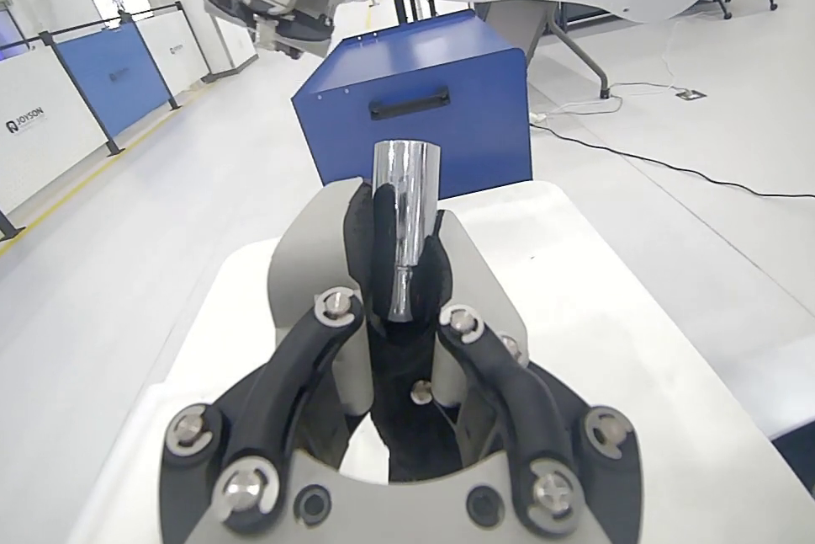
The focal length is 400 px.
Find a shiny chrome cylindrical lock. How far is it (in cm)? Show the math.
Pixel: (404, 167)
Edge pixels: (399, 322), (407, 140)
Apparent span = sqrt((407 - 399)**2 + (322 - 140)**2) = 182 px
Actual span ~ 5.1 cm
Depth = focal length * actual span / apparent span = 400 * 5.1 / 182 = 11.2 cm
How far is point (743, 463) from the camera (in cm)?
29.1
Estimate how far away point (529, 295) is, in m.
0.493
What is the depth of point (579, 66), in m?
3.028
